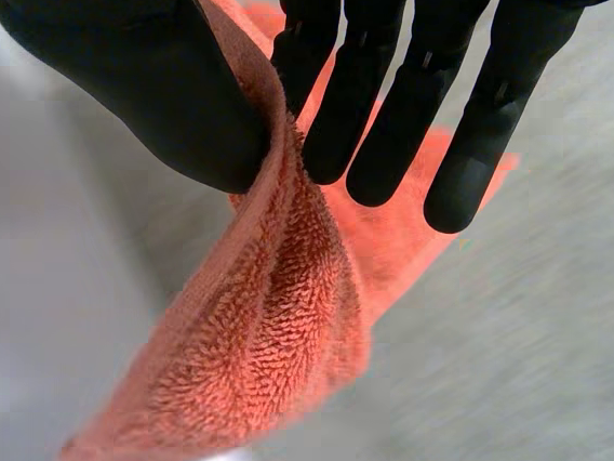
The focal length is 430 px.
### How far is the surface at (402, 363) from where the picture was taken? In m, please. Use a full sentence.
The camera is separated from the surface at (402, 363) by 0.503 m.

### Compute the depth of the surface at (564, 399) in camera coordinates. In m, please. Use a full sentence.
Relative to the camera, the surface at (564, 399) sits at a depth of 0.460 m.

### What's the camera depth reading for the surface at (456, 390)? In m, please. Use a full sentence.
From the viewpoint of this photo, the surface at (456, 390) is 0.487 m away.

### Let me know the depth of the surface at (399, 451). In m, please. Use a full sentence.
The surface at (399, 451) is at a depth of 0.494 m.

